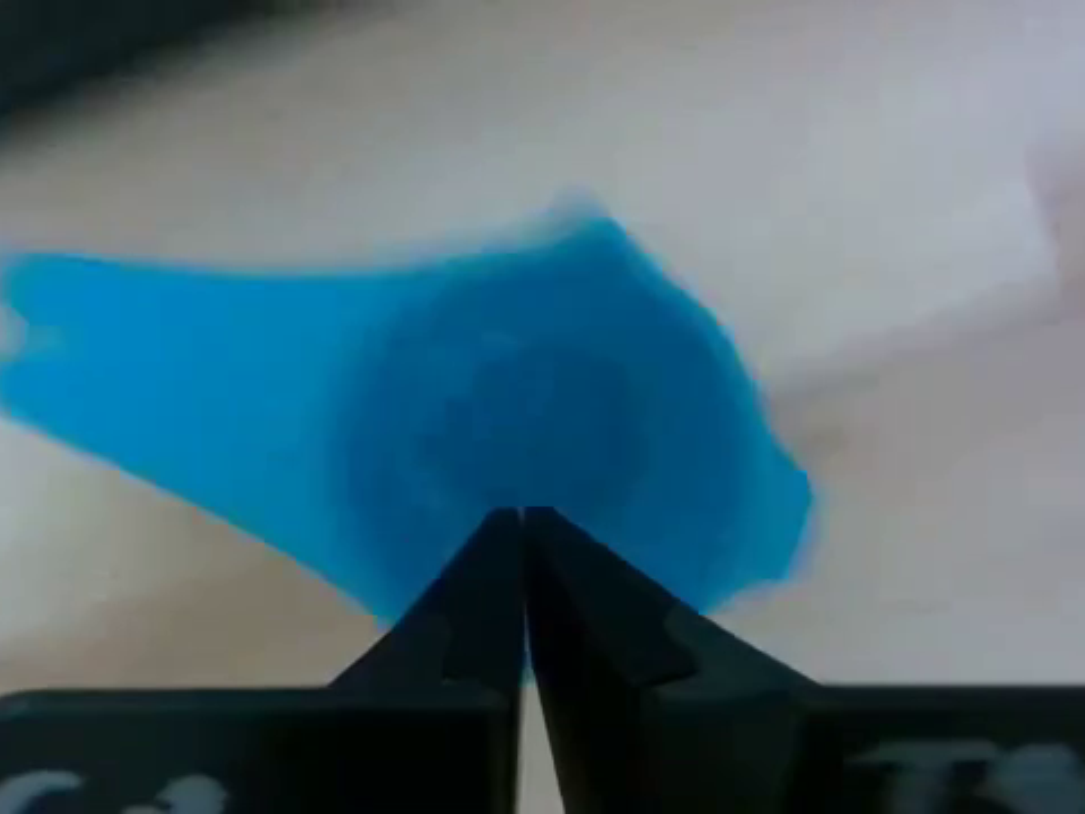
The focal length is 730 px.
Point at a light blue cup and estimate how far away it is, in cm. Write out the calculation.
Position in the image: (500, 430)
Edges: (40, 431), (763, 410)
Span in pixels = sqrt((763 - 40)**2 + (431 - 410)**2) = 723 px
Physical span ~ 14.7 cm
Depth = focal length * physical span / span in pixels = 730 * 14.7 / 723 = 14.8 cm
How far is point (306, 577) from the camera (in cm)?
15.1
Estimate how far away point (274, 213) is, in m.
0.145
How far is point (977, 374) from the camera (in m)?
0.135
